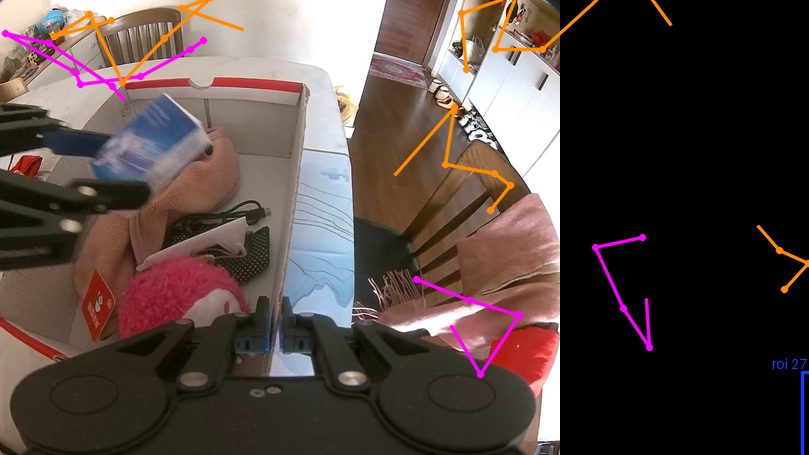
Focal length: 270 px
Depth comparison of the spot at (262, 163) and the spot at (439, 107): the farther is the spot at (439, 107).
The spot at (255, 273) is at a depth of 0.236 m.
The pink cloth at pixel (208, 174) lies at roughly 0.245 m from the camera.
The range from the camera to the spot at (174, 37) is 0.878 m.
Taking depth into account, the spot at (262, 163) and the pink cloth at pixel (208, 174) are 0.092 m apart.
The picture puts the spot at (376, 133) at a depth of 1.520 m.
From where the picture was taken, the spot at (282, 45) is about 1.016 m away.
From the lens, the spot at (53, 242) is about 0.079 m away.
